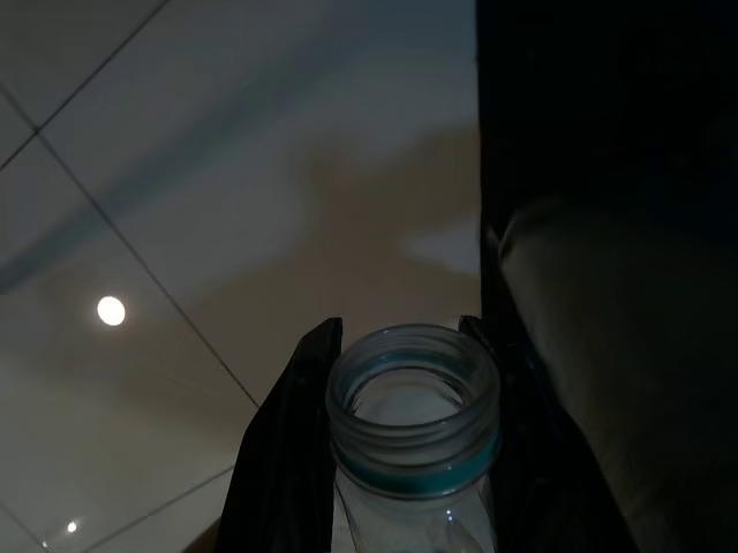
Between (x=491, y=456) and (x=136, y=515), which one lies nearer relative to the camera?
(x=491, y=456)

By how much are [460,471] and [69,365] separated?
3.179ft

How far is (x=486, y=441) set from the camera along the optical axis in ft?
0.244

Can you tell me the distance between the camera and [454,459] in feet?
0.240

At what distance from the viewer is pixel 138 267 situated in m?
0.773

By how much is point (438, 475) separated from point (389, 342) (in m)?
0.030

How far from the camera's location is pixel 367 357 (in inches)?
3.62

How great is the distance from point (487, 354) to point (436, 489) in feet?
0.078

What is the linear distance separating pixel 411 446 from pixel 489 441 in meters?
0.013

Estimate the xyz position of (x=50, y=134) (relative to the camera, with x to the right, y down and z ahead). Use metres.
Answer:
(-0.499, -0.211, 0.726)

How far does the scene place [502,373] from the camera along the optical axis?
0.255 ft

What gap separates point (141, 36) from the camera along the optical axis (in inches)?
27.12

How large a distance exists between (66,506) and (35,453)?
13.8 cm

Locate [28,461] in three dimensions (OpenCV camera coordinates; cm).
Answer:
(-69.0, 38.7, 93.3)

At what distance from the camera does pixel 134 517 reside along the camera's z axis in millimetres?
942

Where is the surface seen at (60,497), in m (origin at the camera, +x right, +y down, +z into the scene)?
(-0.642, 0.471, 0.958)

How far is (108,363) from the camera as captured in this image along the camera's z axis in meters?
0.834

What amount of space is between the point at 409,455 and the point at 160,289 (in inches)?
30.88

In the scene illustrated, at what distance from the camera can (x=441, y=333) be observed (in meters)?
0.097
